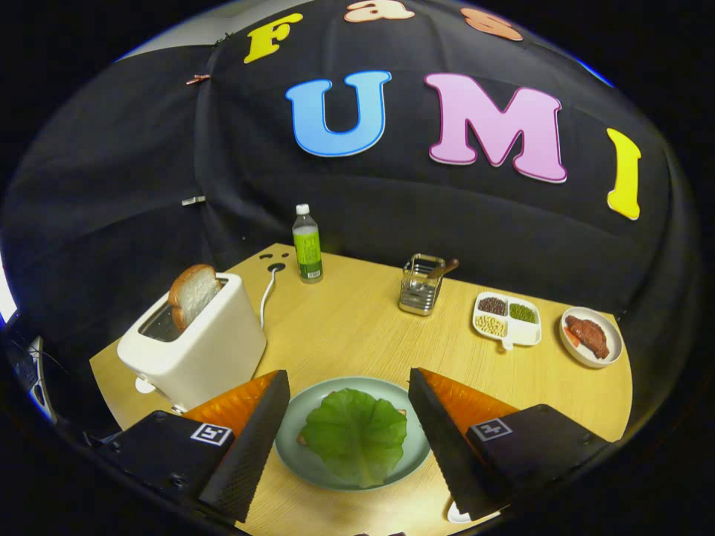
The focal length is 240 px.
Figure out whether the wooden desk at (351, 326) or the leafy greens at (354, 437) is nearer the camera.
the leafy greens
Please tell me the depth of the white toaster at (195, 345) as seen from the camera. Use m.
0.203 m
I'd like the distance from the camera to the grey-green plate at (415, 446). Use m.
0.209 m
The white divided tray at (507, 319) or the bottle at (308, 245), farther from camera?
the bottle
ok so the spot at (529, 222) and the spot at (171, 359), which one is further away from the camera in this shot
the spot at (529, 222)
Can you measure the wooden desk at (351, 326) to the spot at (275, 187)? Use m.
0.594 m
